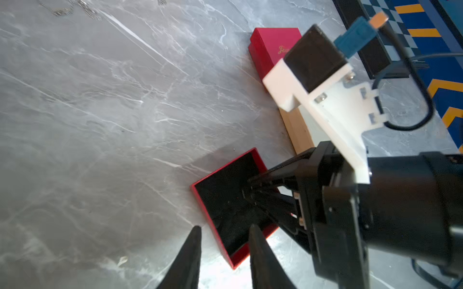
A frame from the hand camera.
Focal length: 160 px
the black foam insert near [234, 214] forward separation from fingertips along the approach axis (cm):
5.9
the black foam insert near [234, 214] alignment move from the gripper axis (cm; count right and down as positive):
(0.8, 5.5)
